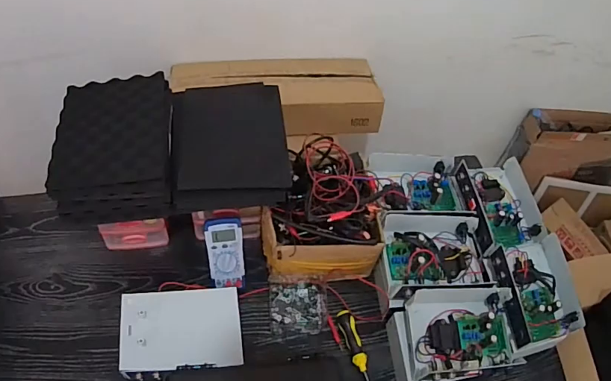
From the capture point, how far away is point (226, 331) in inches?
28.52

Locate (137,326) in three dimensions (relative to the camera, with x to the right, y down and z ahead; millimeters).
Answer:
(-277, 230, 706)

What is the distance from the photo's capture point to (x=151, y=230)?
33.21 inches

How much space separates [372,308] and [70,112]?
66.6 cm

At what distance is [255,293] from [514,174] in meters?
0.619

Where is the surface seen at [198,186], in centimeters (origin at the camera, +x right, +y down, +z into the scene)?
(-17.2, -0.6, 72.2)

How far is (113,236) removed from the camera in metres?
0.844

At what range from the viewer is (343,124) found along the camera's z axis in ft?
3.983

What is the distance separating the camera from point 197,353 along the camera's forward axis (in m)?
0.689

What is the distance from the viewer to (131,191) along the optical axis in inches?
27.32

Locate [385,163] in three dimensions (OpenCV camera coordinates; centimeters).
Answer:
(16.8, -5.7, 94.6)

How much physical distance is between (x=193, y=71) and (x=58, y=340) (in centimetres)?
76.9

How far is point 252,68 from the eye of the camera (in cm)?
119.1

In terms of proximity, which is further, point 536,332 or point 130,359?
point 536,332

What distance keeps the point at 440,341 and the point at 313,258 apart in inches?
10.52

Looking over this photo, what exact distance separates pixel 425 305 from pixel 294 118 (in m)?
0.591

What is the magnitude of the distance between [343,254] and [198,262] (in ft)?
0.913

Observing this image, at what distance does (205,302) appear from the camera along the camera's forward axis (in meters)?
0.753

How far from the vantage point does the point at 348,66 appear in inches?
49.66

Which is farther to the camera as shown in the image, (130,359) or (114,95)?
(114,95)
